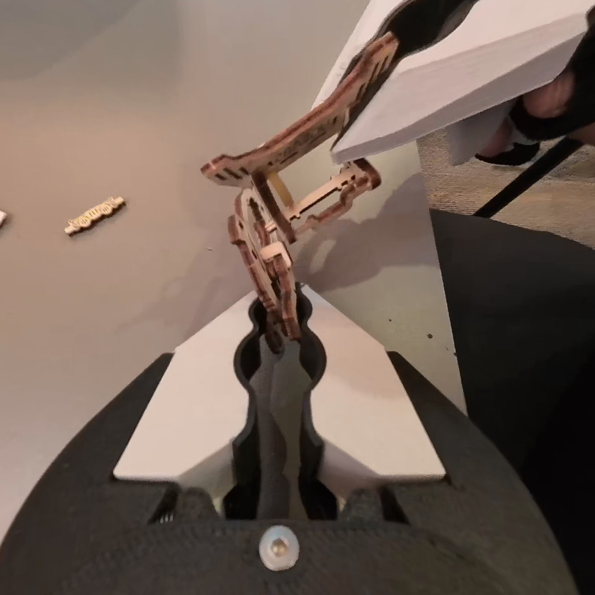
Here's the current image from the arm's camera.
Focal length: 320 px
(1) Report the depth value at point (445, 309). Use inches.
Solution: 7.3
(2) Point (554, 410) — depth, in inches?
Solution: 7.1
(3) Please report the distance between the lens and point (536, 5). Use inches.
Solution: 3.5
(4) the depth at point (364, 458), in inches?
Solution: 2.5
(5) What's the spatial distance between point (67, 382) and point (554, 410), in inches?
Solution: 9.7
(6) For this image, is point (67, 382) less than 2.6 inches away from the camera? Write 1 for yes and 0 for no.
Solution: 0
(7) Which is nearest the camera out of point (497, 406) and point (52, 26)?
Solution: point (497, 406)
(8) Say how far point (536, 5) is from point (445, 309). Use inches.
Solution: 5.0
